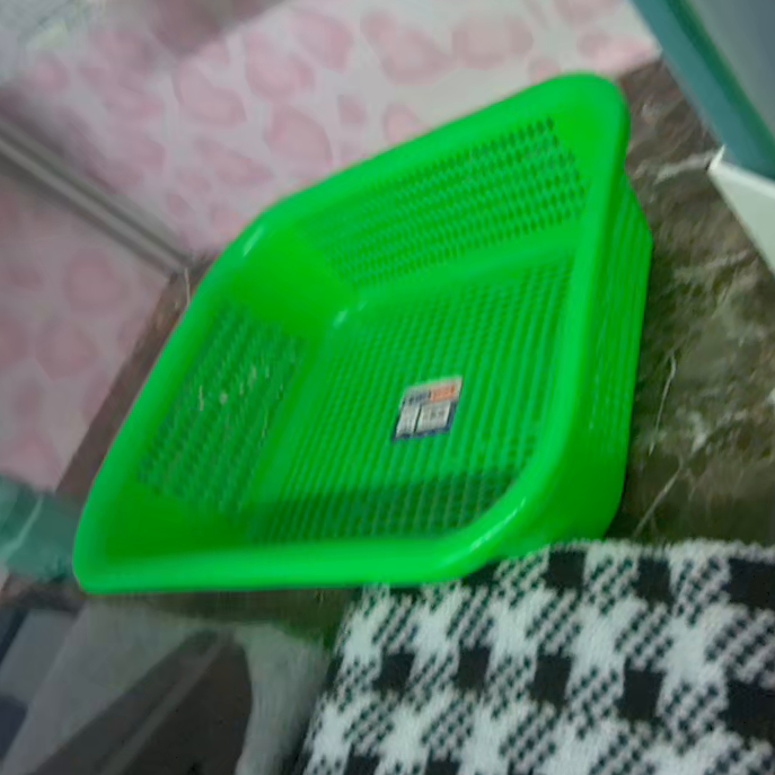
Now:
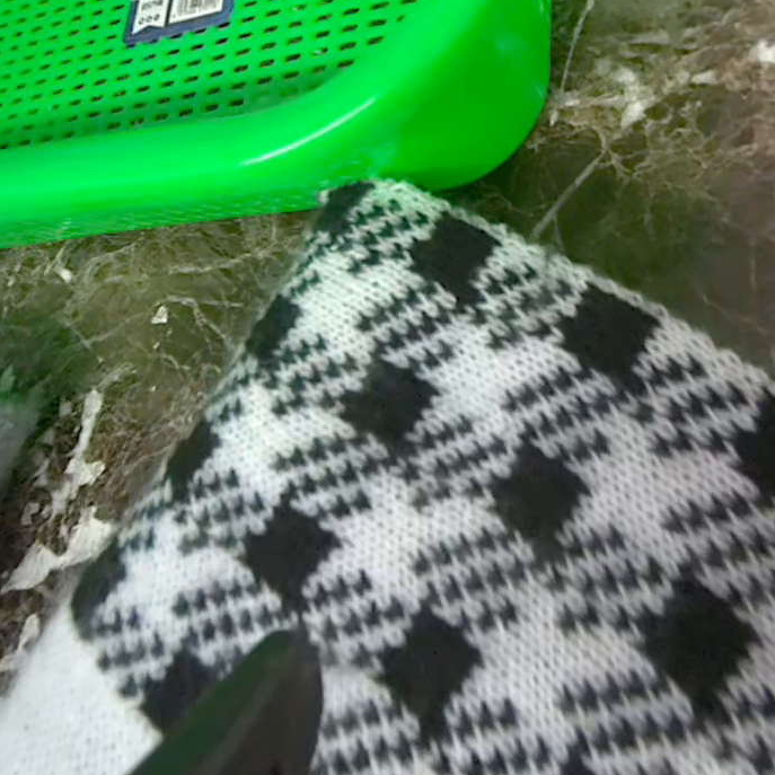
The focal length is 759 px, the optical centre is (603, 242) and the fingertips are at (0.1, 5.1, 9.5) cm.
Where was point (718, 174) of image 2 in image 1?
[750, 479]
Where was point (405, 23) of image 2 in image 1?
[530, 460]
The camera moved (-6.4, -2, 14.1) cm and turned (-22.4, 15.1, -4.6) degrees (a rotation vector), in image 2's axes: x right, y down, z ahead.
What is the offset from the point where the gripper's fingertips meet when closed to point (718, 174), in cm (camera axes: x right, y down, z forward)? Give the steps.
Same point in image 1: (750, 479)
Lens distortion: small
With the camera's turn undone = (750, 479) rotated by (22.4, -15.1, 4.6) degrees = (537, 175)
Shift in x = 537 - 718 = -181 px
Pixels from centre = 537 - 603 = -66 px
Depth = (focal length × move right - pixels from centre × move ahead) / shift = (759 × (-6.4) - (-66) × 14.1) / (-181) = (-4857.6 - (-930.6)) / (-181) = -3927 / (-181) = 21.7 cm
Right of the camera = (x - centre x) × depth / focal length = (718 - 603) × 21.7 / 759 = 3.3 cm
Down from the camera = (y - centre y) × depth / focal length = (174 - 242) × 21.7 / 759 = -1.9 cm
From the fingertips = (right, down, depth) - fingertips = (3.3, -1.9, 21.7) - (0.1, 5.1, 9.5) = (3.2, -7.0, 12.2) cm
Between the fingers? no
